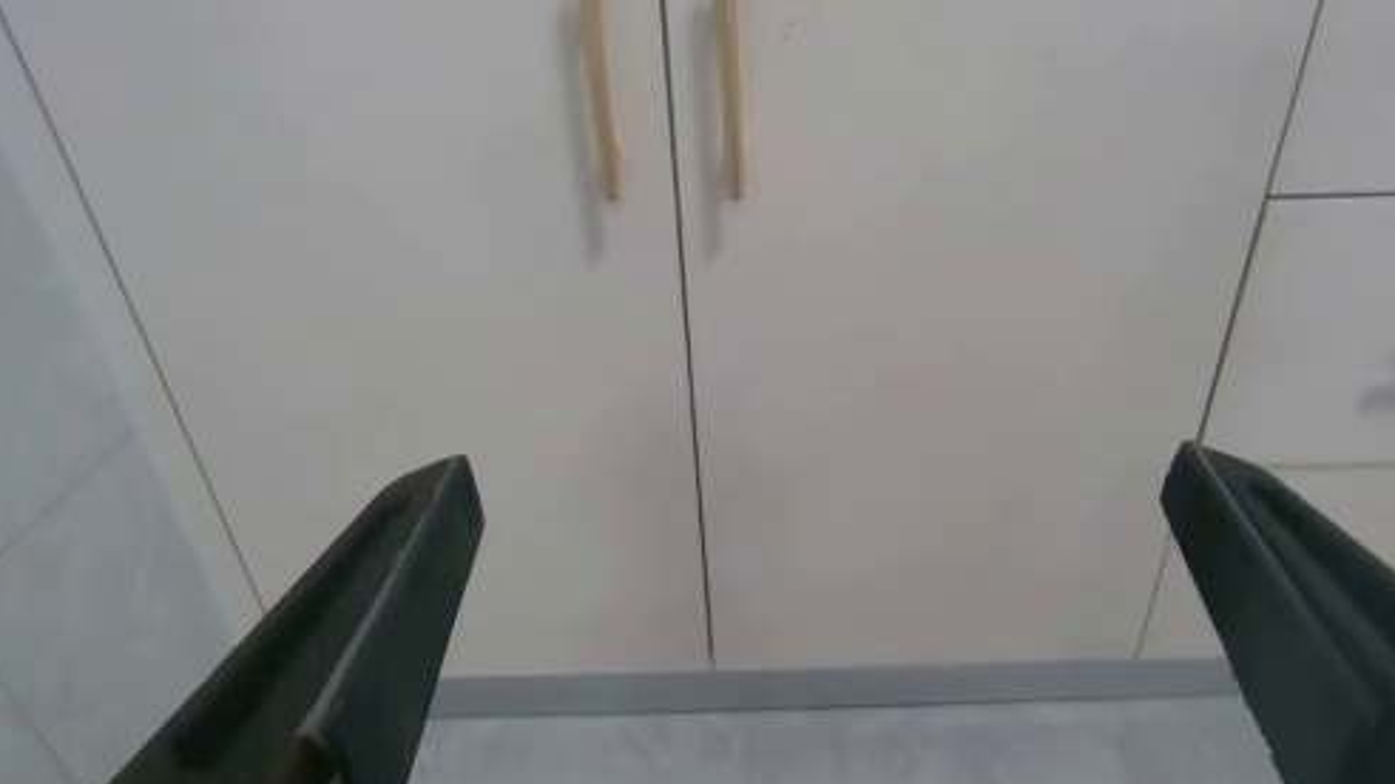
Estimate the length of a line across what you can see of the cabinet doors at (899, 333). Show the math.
Actual span: about 39.6 cm
Edge pixels: (694, 333), (1220, 333)
Span in pixels = 1220 - 694 = 526 px
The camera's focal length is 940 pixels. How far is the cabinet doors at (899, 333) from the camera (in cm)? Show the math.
Depth = focal length * actual span / span in pixels = 940 * 39.6 / 526 = 70.8 cm
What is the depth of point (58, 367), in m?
0.661
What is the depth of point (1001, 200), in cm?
64.0
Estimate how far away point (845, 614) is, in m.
0.872
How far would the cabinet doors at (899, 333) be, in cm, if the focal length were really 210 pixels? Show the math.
Depth = focal length * actual span / span in pixels = 210 * 39.6 / 526 = 15.8 cm
